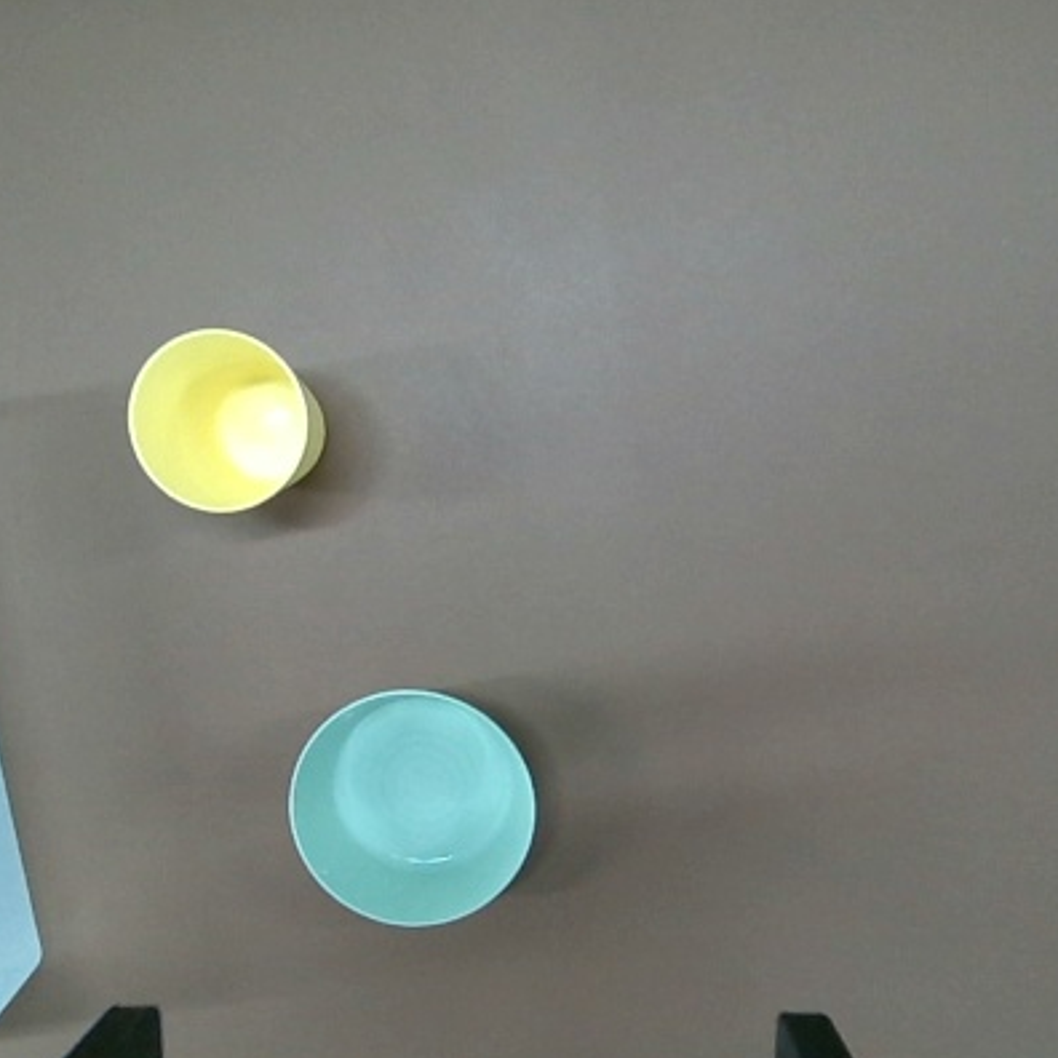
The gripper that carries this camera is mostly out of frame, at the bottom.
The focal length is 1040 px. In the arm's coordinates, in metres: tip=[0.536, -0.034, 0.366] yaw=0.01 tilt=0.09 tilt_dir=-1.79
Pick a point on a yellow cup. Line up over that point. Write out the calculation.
Yellow cup: pixel (225, 426)
Where the gripper would land: (536, 624)
Offset right in the picture ~ -0.151 m
Offset up in the picture ~ 0.104 m
Picture right, in the arm's axes = (cos(yaw), sin(yaw)) = (cos(0.01), sin(0.01)) = (1.000, 0.010)
Picture up, in the arm's axes = (-sin(yaw), cos(yaw)) = (-0.010, 1.000)
Move = offset right * picture right + offset up * picture up = -0.151 * (1.000, 0.010) + 0.104 * (-0.010, 1.000) = (-0.152, 0.102) m
Goal = tip + move = (0.536, -0.034) + (-0.152, 0.102) = (0.384, 0.068) m
Distance to move = sqrt((-0.152)**2 + 0.102**2) = 0.183 m
Lined up to begin with (within 0.02 m)? 0.183 >= 0.02, so no
